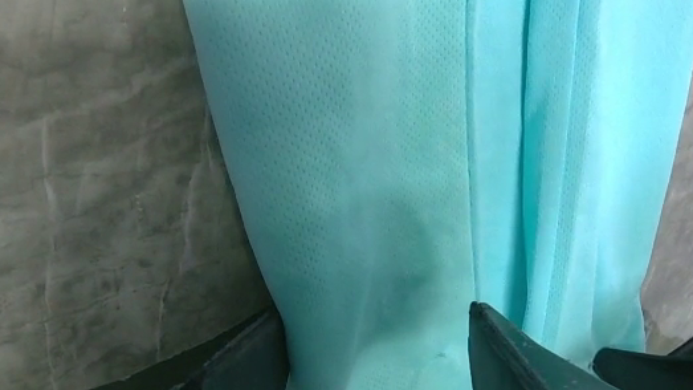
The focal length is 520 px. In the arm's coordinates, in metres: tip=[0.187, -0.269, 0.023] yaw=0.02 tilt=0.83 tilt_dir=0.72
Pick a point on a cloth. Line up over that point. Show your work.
Cloth: pixel (371, 129)
Going straight down, the gripper lands at: (363, 304)
Offset right in the image: about 0.004 m
Offset up in the image: about 0.051 m
Image right, in the arm's axes = (cos(yaw), sin(yaw)) = (cos(0.02), sin(0.02)) = (1.000, 0.020)
Image up, in the arm's axes = (-sin(yaw), cos(yaw)) = (-0.020, 1.000)
Move = offset right * image right + offset up * image up = 0.004 * (1.000, 0.020) + 0.051 * (-0.020, 1.000) = (0.003, 0.051) m
New position = tip + move = (0.187, -0.269) + (0.003, 0.051) = (0.190, -0.218) m
Distance to move = sqrt(0.003^2 + 0.051^2) = 0.051 m
Already lined up (within 0.02 m)? 0.051 >= 0.02, so no
